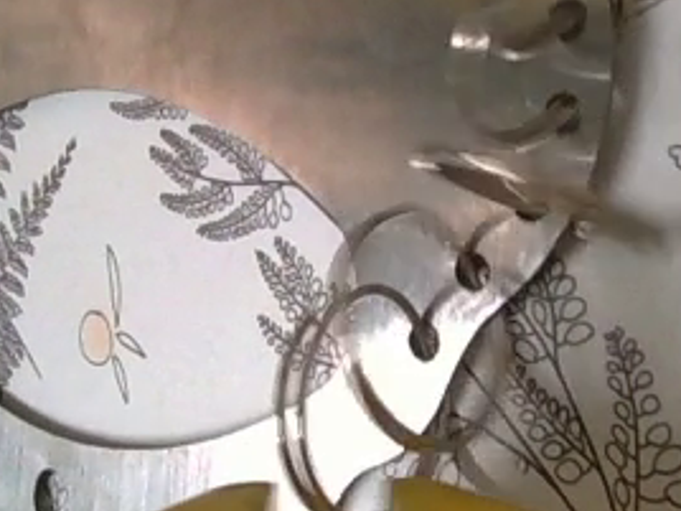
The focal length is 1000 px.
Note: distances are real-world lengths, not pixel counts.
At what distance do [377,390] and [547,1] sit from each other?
46 mm

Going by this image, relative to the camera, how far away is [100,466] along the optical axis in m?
0.147

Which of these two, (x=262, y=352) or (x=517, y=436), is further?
(x=262, y=352)

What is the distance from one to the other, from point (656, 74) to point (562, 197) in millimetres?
15

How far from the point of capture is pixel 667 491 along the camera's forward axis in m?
0.091

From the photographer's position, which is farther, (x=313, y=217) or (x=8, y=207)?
(x=8, y=207)

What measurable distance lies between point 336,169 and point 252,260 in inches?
0.71

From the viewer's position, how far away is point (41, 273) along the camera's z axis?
0.159 metres

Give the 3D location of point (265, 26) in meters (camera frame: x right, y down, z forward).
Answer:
(-0.010, -0.029, 0.124)

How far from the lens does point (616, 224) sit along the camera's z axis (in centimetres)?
9.4

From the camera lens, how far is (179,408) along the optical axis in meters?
0.135

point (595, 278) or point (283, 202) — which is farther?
point (283, 202)

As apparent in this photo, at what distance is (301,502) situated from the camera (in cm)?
11.9

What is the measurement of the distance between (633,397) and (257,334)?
5.0 centimetres

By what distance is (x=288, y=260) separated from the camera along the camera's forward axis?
122 millimetres

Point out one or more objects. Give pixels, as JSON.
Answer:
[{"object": "ring", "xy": [351, 402]}]

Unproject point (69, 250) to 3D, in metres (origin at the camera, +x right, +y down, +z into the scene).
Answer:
(-0.042, -0.001, 0.154)

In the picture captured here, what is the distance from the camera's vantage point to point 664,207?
0.090 metres
